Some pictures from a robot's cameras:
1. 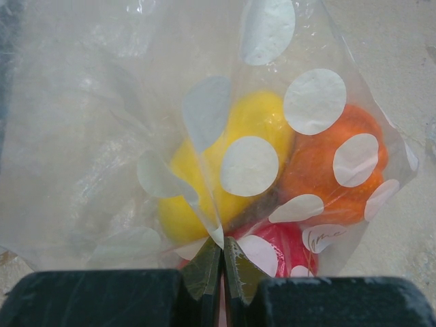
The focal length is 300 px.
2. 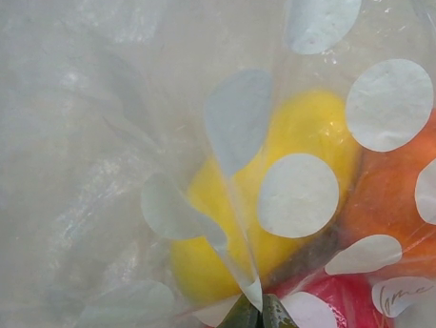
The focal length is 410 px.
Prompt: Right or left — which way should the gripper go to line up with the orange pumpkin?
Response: right

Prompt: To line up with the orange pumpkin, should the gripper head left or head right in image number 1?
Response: right

